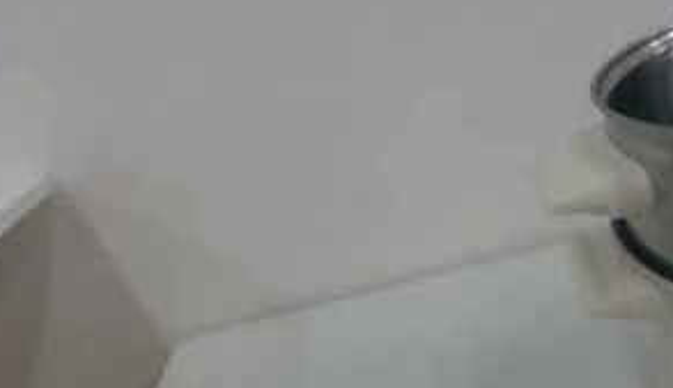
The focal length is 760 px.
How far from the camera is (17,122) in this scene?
72.9cm

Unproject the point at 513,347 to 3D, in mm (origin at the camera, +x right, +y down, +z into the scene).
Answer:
(139, 121, 593)

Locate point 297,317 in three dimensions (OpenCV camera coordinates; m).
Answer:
(-0.039, 0.123, 0.742)

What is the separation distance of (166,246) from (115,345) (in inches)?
5.21

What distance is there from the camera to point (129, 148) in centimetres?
73.0

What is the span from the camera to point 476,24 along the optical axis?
2.230ft

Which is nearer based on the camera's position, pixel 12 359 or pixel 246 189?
pixel 246 189

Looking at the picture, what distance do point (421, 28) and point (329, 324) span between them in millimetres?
284

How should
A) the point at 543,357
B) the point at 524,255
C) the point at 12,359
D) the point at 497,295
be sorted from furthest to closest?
the point at 12,359
the point at 524,255
the point at 497,295
the point at 543,357

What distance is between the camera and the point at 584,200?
34.5cm

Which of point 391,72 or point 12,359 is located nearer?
point 391,72

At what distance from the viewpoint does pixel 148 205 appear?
74.7 centimetres

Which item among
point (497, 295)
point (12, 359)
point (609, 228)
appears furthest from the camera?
point (12, 359)

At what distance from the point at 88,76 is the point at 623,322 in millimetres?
518

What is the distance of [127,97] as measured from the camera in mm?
715

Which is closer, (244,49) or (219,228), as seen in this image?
(244,49)

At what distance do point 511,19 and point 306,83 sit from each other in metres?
0.190

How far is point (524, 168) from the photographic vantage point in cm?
71.5

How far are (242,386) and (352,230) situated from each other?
187mm

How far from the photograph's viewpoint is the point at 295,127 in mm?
716

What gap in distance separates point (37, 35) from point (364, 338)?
16.17 inches

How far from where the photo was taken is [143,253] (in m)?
0.763

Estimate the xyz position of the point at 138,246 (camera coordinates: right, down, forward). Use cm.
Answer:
(-20.1, 5.4, 76.2)
